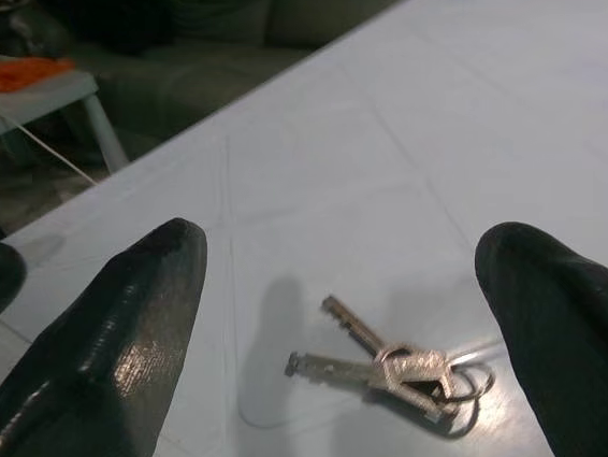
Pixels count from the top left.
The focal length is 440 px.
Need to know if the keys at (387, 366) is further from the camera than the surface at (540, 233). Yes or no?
yes
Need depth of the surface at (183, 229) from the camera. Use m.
0.09 m
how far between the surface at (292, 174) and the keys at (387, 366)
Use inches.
5 in
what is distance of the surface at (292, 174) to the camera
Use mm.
258 mm
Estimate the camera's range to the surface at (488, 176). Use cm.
24 cm
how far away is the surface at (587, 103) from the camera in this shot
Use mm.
311 mm
